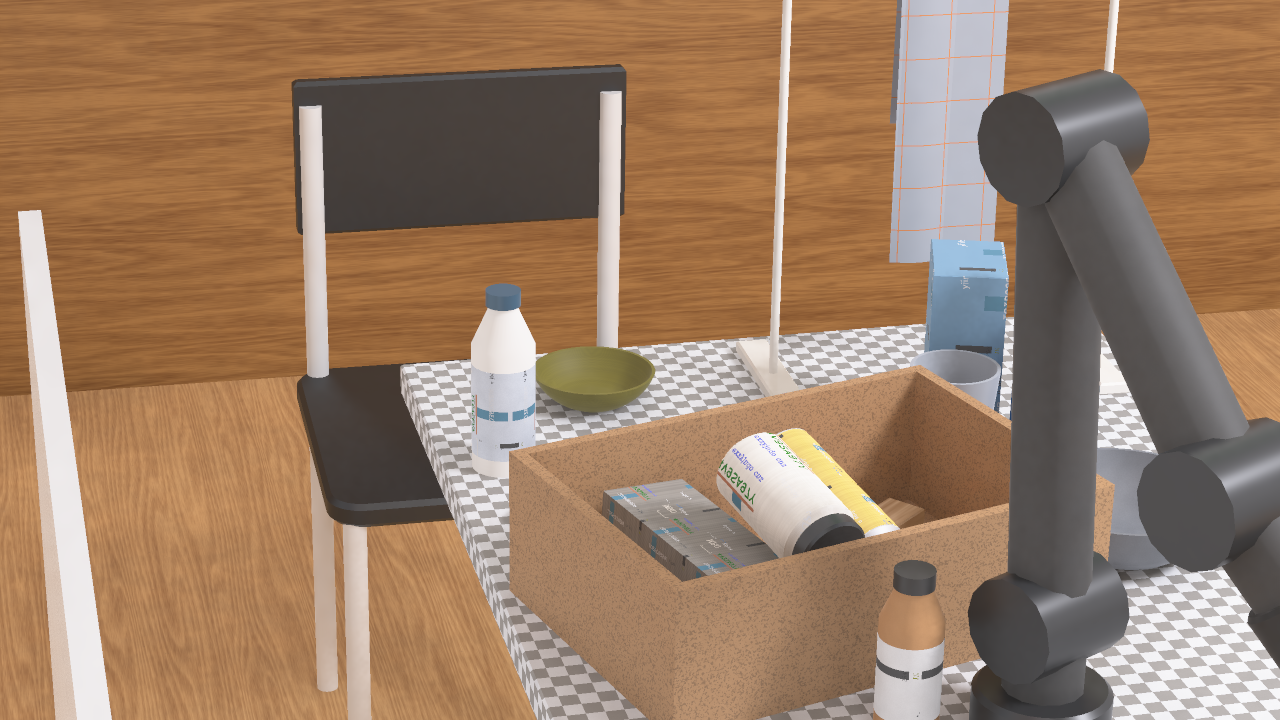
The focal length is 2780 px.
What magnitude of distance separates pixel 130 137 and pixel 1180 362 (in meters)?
3.033

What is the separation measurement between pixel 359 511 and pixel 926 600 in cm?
138.5

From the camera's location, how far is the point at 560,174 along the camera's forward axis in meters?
3.544

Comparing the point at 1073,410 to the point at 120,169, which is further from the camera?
the point at 120,169

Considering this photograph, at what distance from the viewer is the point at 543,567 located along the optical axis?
6.936ft

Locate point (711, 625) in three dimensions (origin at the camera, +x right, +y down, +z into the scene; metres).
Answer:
(0.050, 0.186, 1.950)

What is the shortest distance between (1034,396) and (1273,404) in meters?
2.926

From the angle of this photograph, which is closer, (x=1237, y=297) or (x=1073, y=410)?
(x=1073, y=410)

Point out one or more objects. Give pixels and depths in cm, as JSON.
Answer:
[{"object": "bottle", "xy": [910, 647], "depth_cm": 194.4}]

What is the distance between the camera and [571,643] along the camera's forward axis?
2.093 meters

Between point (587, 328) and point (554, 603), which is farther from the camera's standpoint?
point (587, 328)

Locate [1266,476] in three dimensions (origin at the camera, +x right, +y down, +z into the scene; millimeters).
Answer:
(381, 71, 1692)

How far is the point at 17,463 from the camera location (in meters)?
4.393

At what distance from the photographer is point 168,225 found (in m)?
4.582

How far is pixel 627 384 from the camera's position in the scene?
253.8 cm

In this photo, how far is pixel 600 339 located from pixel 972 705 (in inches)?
67.00

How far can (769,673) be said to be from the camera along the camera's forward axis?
1992 millimetres

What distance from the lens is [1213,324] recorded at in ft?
16.478
